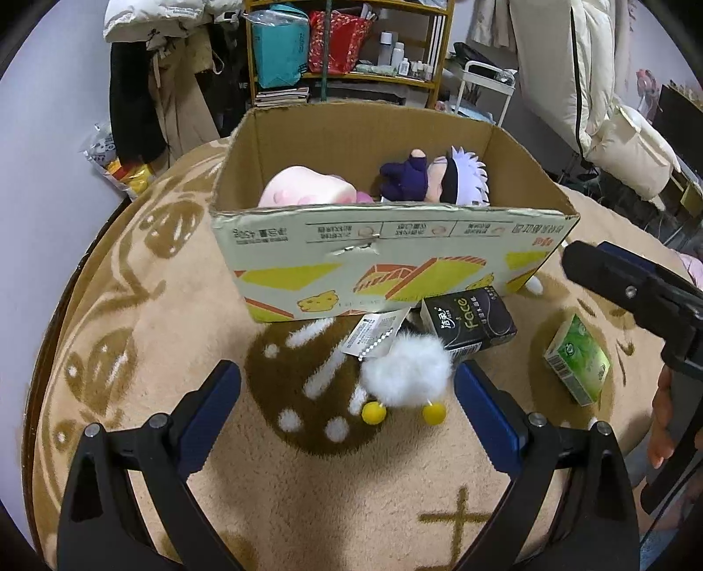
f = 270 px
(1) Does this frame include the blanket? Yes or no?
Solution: Yes
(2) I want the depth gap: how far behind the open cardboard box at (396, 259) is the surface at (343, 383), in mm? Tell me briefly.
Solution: Something like 30 millimeters.
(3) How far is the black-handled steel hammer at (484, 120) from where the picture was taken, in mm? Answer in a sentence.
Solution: I don't see a black-handled steel hammer.
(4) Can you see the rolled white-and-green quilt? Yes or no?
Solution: No
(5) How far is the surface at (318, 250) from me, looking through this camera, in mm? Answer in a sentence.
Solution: That's 135 millimeters.
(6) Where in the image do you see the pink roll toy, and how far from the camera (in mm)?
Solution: (302, 191), 163 millimeters
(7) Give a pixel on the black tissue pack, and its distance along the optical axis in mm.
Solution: (468, 323), 178 millimeters
